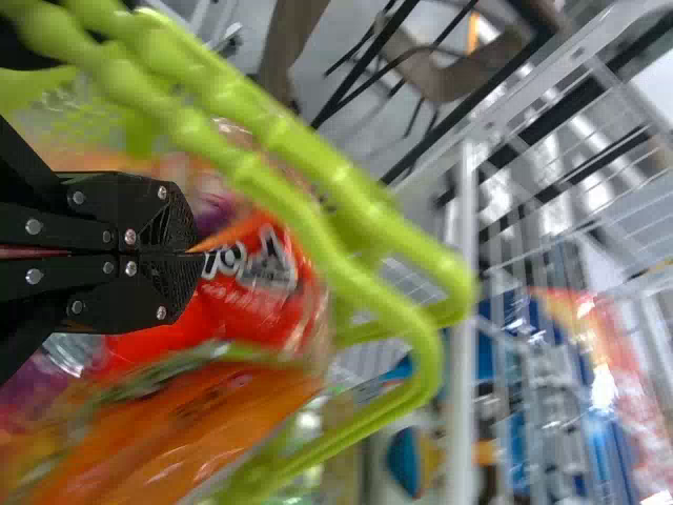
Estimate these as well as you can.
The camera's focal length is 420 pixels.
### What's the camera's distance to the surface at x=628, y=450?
Maybe 11.6 in.

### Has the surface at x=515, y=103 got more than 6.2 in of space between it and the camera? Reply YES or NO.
YES

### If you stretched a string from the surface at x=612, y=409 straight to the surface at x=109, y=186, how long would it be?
Estimated: 14.1 in.

